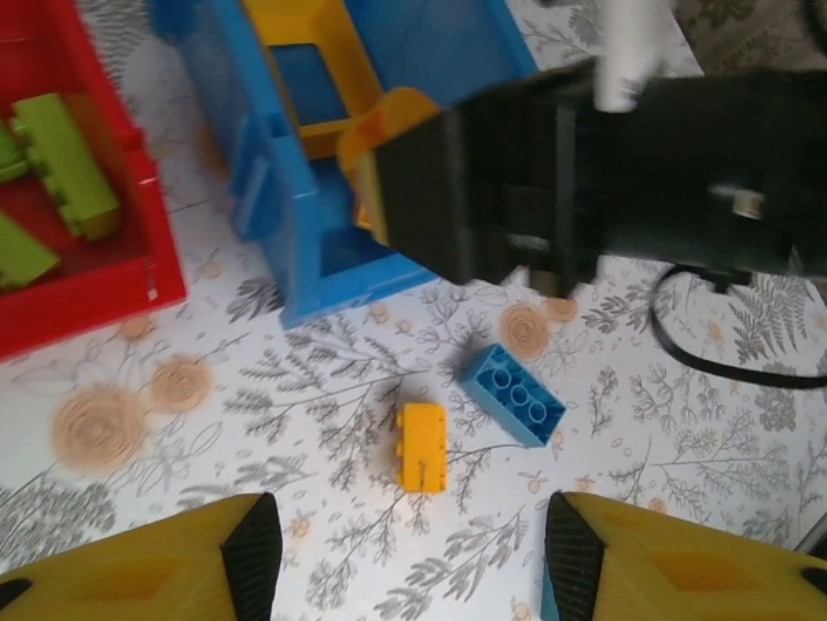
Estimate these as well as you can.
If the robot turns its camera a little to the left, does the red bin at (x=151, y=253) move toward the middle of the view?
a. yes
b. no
a. yes
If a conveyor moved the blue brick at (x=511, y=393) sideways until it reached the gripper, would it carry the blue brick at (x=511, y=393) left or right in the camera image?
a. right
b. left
b. left
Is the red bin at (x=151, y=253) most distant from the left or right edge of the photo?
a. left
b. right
b. right
